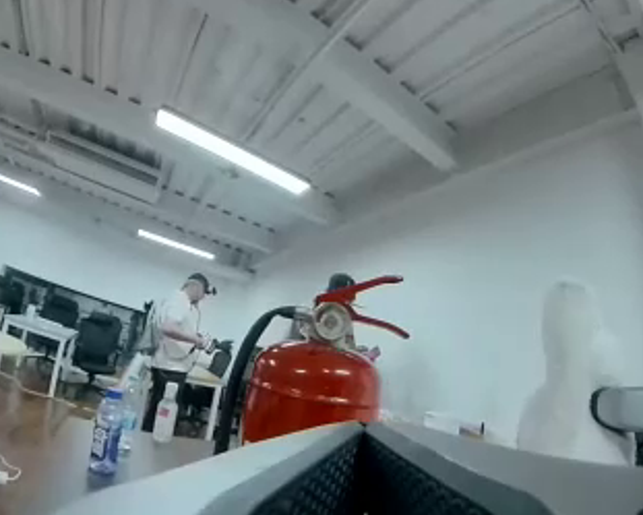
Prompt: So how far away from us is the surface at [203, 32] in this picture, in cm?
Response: approximately 191cm

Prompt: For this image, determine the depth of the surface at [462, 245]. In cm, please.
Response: approximately 222cm

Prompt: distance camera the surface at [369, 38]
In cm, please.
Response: approximately 177cm

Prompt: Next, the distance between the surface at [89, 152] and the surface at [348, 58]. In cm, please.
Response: approximately 327cm

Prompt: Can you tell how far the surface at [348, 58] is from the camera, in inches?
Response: approximately 69in

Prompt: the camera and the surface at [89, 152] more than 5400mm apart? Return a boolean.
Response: false

